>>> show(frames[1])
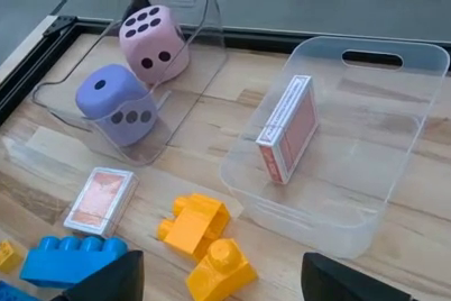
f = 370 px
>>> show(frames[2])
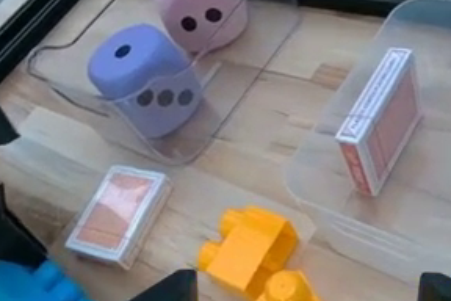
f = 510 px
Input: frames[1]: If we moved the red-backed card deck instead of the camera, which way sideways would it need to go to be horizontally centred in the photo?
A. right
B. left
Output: A
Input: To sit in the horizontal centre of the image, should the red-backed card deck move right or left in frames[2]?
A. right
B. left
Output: B
